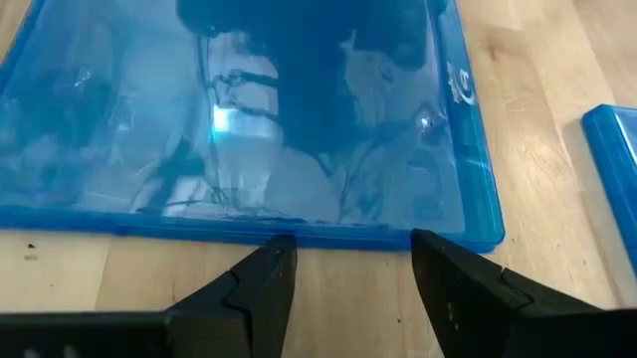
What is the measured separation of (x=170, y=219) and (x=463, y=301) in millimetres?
96

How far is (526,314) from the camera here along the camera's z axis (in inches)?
2.15

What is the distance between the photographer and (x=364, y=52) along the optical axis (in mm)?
161

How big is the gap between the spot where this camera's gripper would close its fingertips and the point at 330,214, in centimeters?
2.0

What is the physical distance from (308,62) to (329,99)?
0.074ft

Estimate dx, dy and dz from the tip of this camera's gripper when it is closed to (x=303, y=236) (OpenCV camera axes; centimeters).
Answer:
(-1.7, 0.1, 1.1)

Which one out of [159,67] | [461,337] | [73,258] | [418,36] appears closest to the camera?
[461,337]

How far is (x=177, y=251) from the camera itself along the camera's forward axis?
113 millimetres

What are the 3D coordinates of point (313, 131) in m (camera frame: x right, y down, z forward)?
(-0.004, -0.022, 0.142)

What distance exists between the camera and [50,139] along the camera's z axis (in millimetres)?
117

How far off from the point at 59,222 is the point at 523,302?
136 millimetres

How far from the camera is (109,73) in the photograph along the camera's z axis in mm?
132

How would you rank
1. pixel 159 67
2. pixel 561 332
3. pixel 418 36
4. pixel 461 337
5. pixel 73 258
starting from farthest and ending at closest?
pixel 418 36 → pixel 159 67 → pixel 73 258 → pixel 461 337 → pixel 561 332

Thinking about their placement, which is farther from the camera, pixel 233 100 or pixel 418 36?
pixel 418 36

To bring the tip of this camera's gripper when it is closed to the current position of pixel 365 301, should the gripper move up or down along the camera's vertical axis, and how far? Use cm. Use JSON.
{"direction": "down", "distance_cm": 2.5}

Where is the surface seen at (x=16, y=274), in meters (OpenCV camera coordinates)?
(-0.098, 0.030, 0.103)

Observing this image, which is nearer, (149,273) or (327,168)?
(149,273)

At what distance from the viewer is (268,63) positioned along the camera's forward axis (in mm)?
149

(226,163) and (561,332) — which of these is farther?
(226,163)

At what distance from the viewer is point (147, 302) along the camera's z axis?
0.348ft

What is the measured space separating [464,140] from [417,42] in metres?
0.060

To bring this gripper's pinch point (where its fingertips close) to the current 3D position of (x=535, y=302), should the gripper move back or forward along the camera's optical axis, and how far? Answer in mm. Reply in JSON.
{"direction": "back", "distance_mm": 51}

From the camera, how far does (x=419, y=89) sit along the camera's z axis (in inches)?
6.28

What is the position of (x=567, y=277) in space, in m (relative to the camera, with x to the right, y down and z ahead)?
(0.104, 0.040, 0.135)

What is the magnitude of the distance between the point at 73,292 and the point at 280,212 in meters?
0.072

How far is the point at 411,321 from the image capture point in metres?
0.120

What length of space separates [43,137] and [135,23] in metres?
0.062
